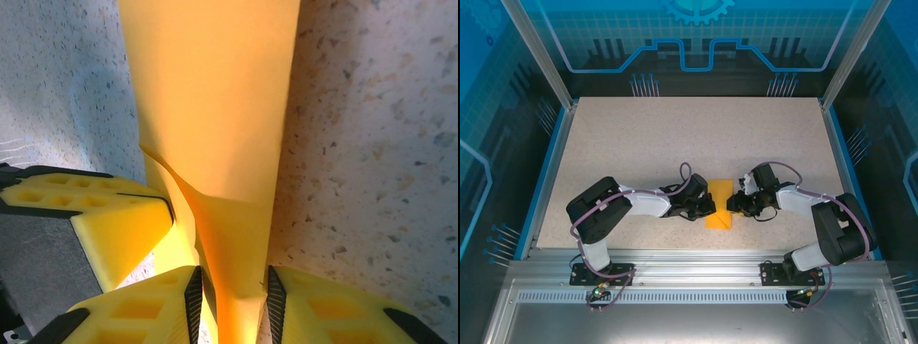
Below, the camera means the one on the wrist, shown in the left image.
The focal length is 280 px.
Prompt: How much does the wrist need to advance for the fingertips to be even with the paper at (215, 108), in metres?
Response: ~0.025 m

